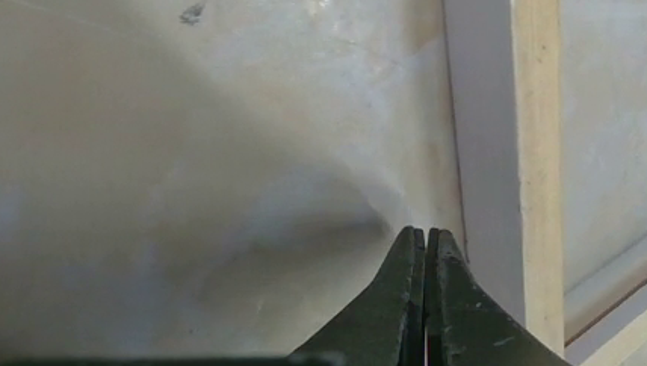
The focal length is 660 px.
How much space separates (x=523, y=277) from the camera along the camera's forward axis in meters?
0.157

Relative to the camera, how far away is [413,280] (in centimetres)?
10.8

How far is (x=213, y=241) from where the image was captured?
131mm

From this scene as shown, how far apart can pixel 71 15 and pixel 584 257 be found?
165 millimetres

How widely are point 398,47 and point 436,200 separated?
1.62 inches

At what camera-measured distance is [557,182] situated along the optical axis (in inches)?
5.94

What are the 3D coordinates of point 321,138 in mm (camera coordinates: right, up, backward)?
(0, 9, -136)

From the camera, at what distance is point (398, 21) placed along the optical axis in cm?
13.6

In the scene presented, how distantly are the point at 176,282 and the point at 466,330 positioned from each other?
0.064 metres

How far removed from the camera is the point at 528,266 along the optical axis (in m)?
0.156

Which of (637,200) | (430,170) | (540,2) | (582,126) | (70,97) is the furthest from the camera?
(637,200)

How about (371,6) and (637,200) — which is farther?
(637,200)

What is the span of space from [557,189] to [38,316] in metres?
0.110

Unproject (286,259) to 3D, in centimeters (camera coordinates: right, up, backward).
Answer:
(-0.7, -1.6, -14.1)

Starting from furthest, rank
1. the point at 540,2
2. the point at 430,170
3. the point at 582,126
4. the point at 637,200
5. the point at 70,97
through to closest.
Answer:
the point at 637,200 > the point at 582,126 > the point at 430,170 > the point at 540,2 > the point at 70,97

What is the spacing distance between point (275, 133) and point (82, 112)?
3.5 centimetres

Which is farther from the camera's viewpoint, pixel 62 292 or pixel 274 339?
pixel 274 339

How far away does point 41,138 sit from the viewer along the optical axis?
0.357ft

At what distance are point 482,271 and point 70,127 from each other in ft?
0.345

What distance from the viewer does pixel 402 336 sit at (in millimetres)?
85

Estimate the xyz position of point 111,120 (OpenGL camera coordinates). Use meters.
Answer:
(-0.034, 0.010, -0.114)

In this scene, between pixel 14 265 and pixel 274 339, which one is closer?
pixel 14 265

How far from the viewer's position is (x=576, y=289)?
206 millimetres
